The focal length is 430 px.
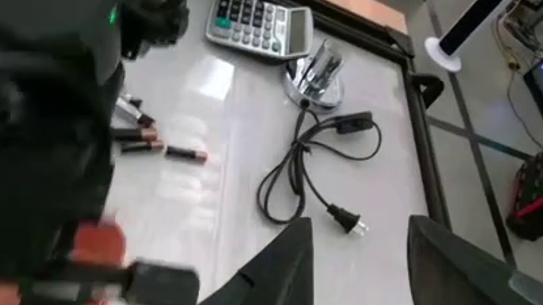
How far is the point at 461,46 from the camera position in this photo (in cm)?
264.0

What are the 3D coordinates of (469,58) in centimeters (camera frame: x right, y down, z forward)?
(139.8, -66.9, 290.3)

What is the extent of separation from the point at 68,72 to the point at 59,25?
0.083ft

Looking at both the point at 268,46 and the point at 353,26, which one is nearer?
the point at 268,46

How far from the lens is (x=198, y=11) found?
2.053 feet

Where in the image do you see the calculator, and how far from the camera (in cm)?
(255, 24), 62.7 cm

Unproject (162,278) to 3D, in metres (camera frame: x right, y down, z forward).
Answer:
(-0.050, 0.058, 0.203)

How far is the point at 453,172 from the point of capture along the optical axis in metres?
2.082

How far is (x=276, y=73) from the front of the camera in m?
0.612

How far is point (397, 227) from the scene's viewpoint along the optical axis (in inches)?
20.76

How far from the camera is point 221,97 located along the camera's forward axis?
54.5cm

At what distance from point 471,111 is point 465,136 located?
28.5 cm

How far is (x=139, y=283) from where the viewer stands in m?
0.198

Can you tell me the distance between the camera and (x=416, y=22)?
2913 millimetres

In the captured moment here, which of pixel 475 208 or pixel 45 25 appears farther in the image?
pixel 475 208

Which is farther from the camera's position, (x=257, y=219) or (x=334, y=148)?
(x=334, y=148)

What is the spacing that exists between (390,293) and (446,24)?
3.083 metres

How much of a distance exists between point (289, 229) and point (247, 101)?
470 mm
